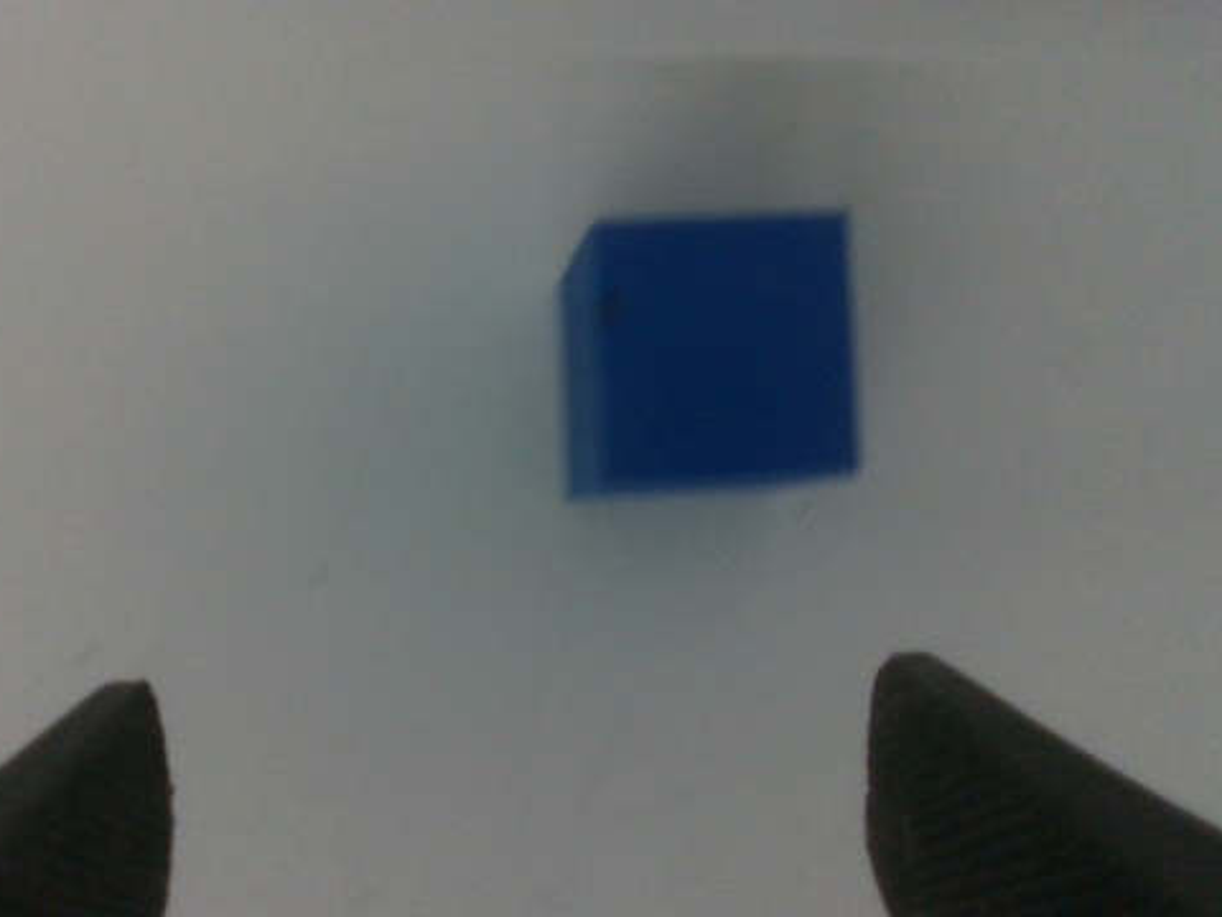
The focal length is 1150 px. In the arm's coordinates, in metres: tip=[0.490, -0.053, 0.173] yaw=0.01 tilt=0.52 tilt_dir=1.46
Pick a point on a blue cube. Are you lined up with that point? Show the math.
Blue cube: pixel (711, 355)
Going straight down, the gripper lands at: (479, 676)
Error right in the image ≈ 0.045 m
Error up in the image ≈ 0.062 m
Image right, in the arm's axes = (cos(yaw), sin(yaw)) = (cos(0.01), sin(0.01)) = (1.000, 0.010)
Image up, in the arm's axes = (-sin(yaw), cos(yaw)) = (-0.010, 1.000)
Move = error right × image right + error up × image up = 0.045 × (1.000, 0.010) + 0.062 × (-0.010, 1.000) = (0.044, 0.062) m
Target = tip + move = (0.490, -0.053) + (0.044, 0.062) = (0.534, 0.009) m
Length of the move = √(0.044² + 0.062²) = 0.076 m
Lined up (within 0.02 m)? 0.076 ≥ 0.02, so no
